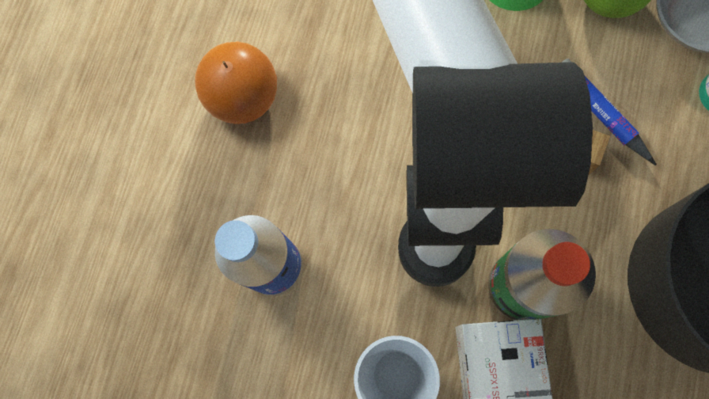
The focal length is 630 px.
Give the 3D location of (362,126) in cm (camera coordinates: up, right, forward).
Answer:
(7.5, 0.8, 64.4)

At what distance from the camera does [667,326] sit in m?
0.53

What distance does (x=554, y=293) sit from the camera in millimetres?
462

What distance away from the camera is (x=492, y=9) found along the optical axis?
66.4 centimetres

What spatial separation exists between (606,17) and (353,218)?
13.30 inches

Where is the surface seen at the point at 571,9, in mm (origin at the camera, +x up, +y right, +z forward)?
(199, 228, 658)

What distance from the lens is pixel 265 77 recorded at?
60.1 cm

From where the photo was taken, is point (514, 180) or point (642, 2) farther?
point (642, 2)

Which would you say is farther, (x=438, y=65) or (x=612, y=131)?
(x=612, y=131)

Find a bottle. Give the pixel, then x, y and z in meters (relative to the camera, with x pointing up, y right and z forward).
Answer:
(542, 276), at (-0.057, 0.138, 0.459)

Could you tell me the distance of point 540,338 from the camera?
51.9 cm

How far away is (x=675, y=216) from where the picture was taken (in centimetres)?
51.3

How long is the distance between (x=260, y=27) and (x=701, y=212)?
18.99 inches

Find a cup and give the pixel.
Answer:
(396, 370)

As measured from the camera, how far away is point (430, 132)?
0.21m

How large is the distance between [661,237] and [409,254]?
0.21 meters

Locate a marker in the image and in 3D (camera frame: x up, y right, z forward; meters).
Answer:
(616,122), at (0.075, 0.255, 0.608)

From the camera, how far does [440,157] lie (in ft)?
0.71

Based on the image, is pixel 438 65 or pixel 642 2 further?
pixel 642 2

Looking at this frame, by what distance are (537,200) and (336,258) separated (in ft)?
1.31
